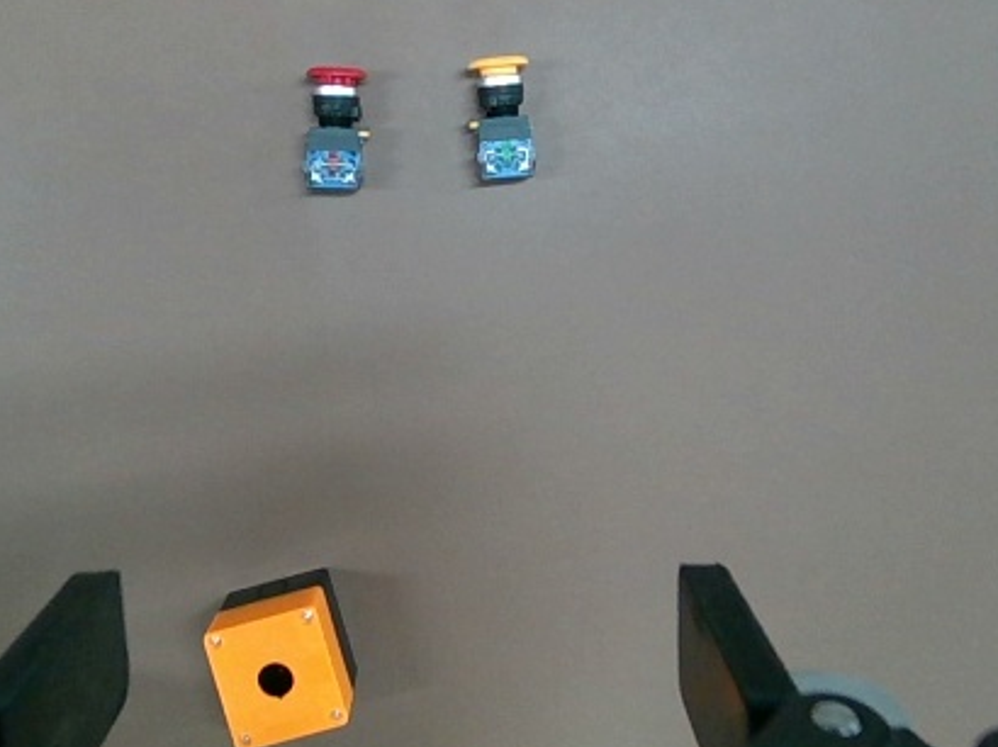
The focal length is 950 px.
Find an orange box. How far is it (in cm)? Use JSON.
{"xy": [273, 655], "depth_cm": 56.9}
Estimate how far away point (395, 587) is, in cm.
63.1
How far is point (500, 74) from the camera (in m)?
0.591
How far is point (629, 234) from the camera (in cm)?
62.2
